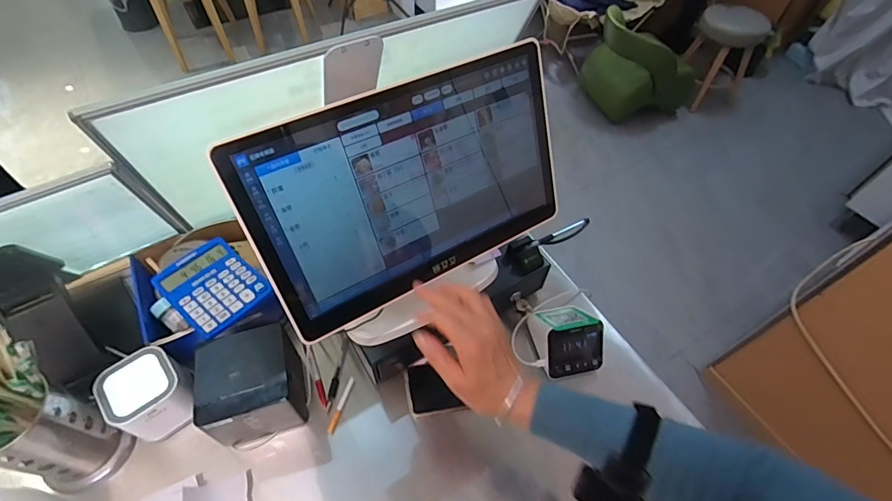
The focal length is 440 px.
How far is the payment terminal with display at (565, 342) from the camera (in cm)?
70.0
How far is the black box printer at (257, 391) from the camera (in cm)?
62.7
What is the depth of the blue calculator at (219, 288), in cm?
67.6
